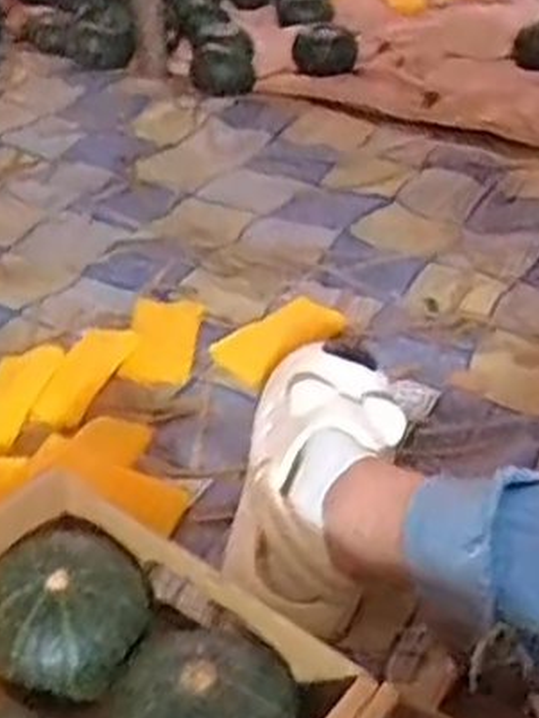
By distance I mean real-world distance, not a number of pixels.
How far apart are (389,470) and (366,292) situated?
356mm

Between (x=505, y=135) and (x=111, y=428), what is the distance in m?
0.73

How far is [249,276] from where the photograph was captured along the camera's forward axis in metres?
1.08

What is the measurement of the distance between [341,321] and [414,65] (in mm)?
608

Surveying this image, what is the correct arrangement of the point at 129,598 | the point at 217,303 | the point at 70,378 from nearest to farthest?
the point at 129,598
the point at 70,378
the point at 217,303

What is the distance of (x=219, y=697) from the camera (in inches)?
18.94

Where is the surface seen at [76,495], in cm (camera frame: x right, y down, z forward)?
(-10.7, 7.5, 56.2)

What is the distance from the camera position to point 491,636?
60.8 centimetres

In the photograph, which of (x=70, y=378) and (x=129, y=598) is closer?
(x=129, y=598)

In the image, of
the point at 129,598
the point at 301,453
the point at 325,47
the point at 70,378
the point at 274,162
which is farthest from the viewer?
the point at 325,47

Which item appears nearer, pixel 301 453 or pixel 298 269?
pixel 301 453

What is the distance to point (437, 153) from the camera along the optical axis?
125.2 centimetres

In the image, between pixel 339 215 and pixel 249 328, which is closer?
pixel 249 328

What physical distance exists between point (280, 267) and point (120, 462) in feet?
1.13

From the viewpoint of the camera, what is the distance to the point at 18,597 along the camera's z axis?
50.9 centimetres

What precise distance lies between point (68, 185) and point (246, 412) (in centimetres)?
43.3

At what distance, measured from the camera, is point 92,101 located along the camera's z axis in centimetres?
131.2

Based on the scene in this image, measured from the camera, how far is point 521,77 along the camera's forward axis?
54.79 inches

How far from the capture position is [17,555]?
54.2cm

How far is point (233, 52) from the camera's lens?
132.6 centimetres

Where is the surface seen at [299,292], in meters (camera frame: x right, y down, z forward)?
(0.031, -0.068, 1.032)

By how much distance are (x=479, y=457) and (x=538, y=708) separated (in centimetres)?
22.5

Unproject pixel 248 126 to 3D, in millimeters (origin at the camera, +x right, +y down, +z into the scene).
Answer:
(-27, -296, 1272)
